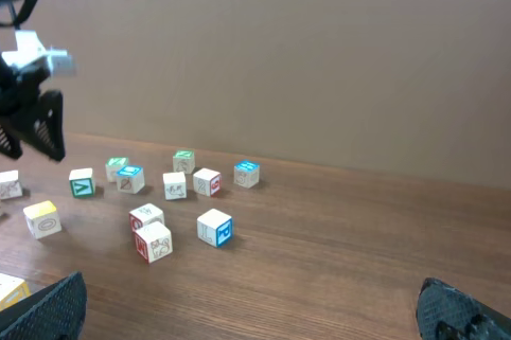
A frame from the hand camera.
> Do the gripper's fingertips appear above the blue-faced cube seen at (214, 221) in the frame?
no
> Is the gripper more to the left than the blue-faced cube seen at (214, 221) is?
no
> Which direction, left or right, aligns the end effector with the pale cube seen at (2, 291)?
left
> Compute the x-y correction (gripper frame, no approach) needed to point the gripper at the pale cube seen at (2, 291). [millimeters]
left 214 millimeters, down 146 millimeters
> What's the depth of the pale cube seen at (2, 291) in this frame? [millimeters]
291 millimeters
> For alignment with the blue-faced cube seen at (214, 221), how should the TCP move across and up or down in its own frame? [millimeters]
left 45 millimeters, down 151 millimeters
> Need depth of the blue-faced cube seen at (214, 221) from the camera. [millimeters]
398 millimeters
